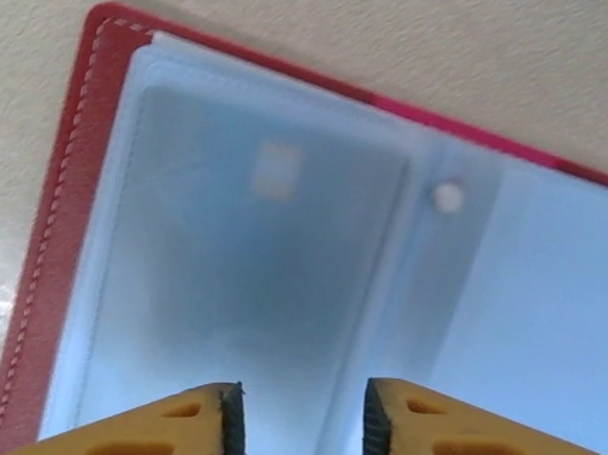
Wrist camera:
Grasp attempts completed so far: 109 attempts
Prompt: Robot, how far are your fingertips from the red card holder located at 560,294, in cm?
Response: Roughly 7.2 cm.

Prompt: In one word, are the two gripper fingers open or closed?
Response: Open

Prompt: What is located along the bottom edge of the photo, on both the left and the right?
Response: They are the two orange and black fingers of a gripper.

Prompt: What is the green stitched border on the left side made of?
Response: The stitched border is red, not green.

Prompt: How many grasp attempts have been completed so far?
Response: A total of 109 grasp attempts have been completed so far.

